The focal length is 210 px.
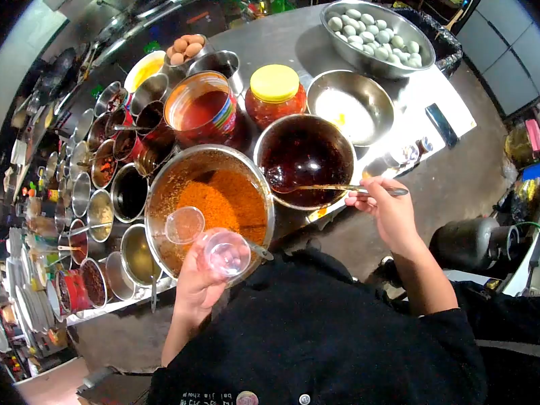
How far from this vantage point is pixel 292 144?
45.8 cm

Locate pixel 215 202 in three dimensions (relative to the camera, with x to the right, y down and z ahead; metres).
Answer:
(-0.132, -0.001, 0.494)

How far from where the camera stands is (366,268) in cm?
126.3

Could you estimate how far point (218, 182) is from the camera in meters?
0.496

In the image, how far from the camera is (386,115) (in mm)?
466

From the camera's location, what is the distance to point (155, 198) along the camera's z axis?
0.435 metres

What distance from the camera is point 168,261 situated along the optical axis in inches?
15.98

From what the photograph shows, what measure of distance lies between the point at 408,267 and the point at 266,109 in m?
0.394

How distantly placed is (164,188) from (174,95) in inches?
8.75

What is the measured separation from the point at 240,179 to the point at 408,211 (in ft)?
1.181

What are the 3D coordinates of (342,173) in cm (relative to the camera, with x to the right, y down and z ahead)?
(15.9, -6.4, 43.3)

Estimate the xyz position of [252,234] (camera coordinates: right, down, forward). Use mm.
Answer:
(-40, 76, 485)

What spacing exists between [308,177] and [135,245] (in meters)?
0.497

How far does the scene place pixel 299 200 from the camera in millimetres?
464

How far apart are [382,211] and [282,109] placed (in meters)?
0.277

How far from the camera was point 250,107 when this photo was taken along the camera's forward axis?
0.416 m

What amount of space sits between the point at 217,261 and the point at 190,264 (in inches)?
1.68

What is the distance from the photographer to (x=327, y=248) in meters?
1.276
